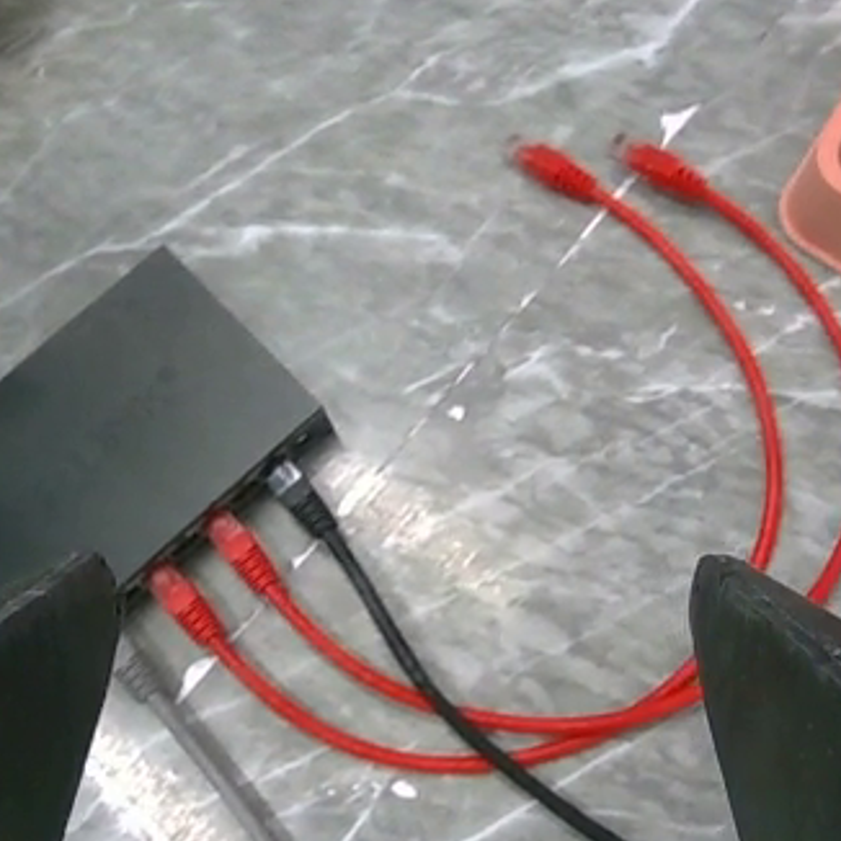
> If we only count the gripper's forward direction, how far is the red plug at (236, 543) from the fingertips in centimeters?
Roughly 13.1 centimeters ahead of the tips.
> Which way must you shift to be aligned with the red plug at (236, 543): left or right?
For the red plug at (236, 543), it's left.
